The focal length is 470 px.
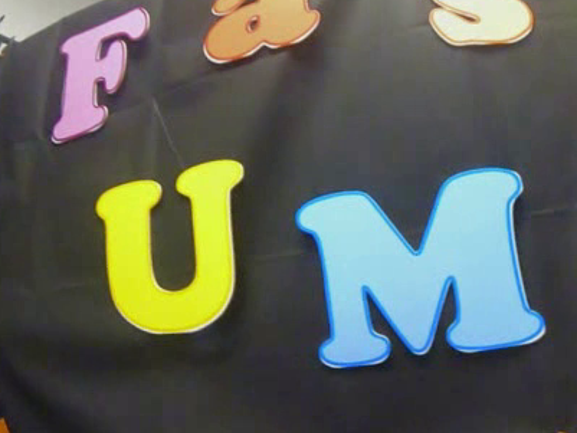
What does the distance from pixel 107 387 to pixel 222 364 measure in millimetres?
270

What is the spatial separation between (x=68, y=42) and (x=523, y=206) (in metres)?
1.075

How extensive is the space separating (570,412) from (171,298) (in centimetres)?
64.9

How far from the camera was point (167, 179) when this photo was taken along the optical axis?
798 millimetres

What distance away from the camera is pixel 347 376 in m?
0.626

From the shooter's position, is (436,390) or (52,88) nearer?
(436,390)

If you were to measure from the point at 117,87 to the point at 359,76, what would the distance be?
20.05 inches

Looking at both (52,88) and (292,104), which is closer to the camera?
(292,104)

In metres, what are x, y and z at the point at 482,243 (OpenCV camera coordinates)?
(0.270, 0.042, 0.601)

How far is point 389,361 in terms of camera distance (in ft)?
2.001

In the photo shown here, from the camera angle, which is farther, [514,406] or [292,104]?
[292,104]

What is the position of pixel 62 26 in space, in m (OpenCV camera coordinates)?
(-0.626, -0.551, 0.998)

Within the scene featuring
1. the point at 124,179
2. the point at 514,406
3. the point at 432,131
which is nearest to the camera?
the point at 514,406

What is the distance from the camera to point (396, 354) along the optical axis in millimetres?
609

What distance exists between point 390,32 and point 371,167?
11.33 inches

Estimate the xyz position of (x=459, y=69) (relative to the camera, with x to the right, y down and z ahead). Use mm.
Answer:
(261, -275, 673)

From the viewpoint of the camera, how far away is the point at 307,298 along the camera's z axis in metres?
0.671

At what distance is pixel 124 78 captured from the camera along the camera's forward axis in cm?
90.0

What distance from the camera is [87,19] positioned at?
38.19 inches

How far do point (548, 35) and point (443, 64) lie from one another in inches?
7.92

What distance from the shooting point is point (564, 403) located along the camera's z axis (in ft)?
1.657

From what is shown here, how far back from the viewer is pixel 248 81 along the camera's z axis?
2.575ft

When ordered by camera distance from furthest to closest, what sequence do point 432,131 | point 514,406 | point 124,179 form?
1. point 124,179
2. point 432,131
3. point 514,406
